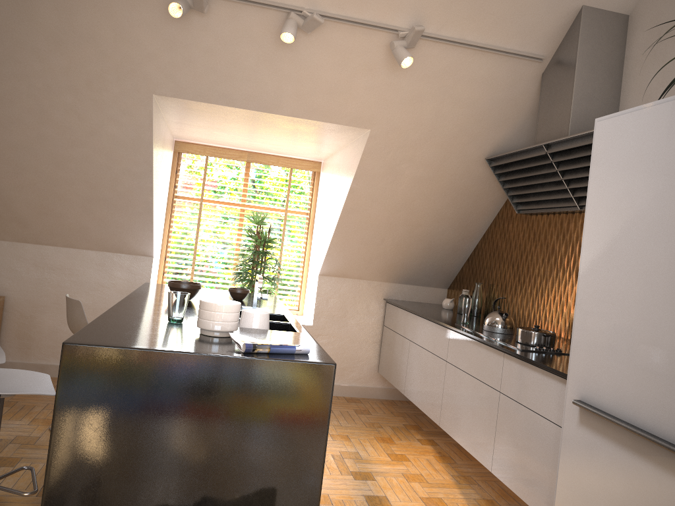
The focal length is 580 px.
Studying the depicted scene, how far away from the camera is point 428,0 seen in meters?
3.32

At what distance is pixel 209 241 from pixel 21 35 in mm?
2758

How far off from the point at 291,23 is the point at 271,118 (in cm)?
91

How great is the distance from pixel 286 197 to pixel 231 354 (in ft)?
12.5

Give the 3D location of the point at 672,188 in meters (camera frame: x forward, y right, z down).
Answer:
(1.89, 1.08, -0.13)

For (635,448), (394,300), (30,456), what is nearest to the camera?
(635,448)

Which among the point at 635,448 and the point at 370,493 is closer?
the point at 635,448

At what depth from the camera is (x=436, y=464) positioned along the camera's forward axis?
389 cm

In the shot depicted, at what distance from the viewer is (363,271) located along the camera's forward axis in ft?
17.4

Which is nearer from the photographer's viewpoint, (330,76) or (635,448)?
(635,448)

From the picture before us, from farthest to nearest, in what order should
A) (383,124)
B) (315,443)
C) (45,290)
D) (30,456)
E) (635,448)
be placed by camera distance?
(45,290)
(383,124)
(30,456)
(315,443)
(635,448)

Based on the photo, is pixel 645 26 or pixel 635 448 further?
pixel 645 26

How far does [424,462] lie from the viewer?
389 centimetres

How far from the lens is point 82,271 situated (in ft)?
16.1

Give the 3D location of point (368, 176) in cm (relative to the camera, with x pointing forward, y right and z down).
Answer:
(438, 23, -39)

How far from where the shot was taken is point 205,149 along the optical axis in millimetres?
5638

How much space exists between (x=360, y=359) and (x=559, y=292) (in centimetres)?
218

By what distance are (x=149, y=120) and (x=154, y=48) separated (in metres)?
0.57

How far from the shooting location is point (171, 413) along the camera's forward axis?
2.14 metres

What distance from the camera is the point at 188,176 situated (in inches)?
226

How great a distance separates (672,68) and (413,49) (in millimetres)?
1404

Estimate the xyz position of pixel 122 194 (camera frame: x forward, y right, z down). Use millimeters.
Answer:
(4433, -1629, -254)

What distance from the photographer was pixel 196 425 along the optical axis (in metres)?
2.16
